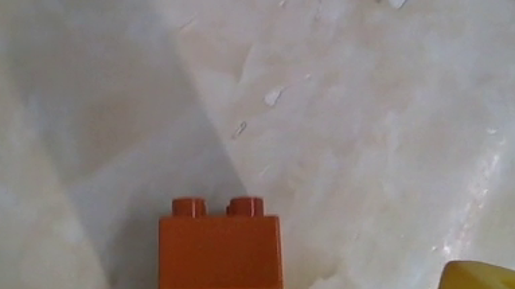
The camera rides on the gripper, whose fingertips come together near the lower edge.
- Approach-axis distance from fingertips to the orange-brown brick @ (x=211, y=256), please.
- approx. 3.3 cm
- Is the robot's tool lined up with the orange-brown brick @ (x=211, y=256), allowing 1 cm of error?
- no
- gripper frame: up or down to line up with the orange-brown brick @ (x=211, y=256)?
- down
